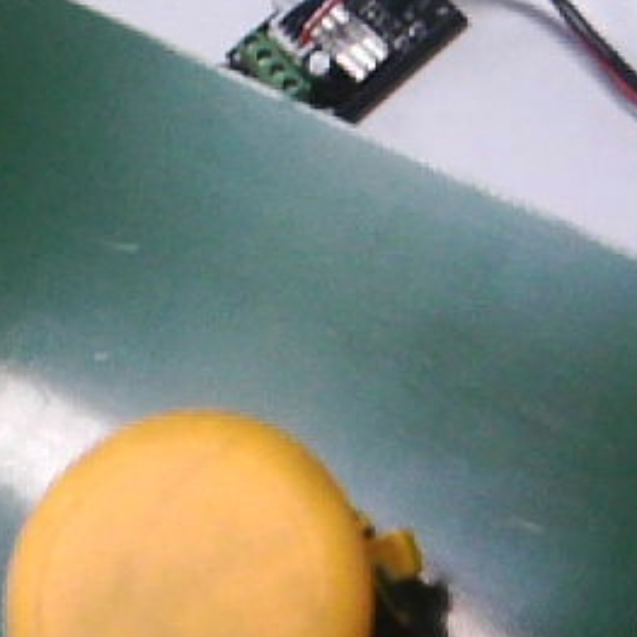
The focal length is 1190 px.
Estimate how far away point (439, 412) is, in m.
0.192
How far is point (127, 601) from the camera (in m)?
0.120
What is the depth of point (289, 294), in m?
0.202
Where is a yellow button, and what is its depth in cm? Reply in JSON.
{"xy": [190, 572], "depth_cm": 12.0}
